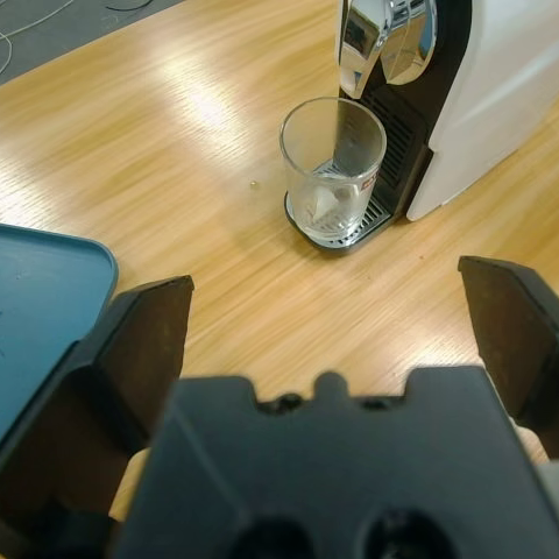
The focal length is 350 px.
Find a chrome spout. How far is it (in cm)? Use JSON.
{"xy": [389, 35], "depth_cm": 17.3}
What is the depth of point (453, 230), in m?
0.341
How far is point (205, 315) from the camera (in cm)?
30.1
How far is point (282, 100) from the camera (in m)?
0.385
